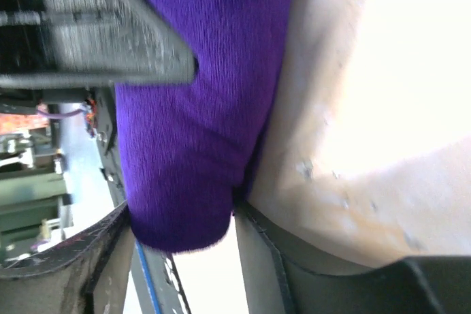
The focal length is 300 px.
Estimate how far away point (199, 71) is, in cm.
10.1
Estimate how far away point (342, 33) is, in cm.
9.4
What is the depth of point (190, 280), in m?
0.22
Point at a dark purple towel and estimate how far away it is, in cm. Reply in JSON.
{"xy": [190, 125], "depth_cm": 10.9}
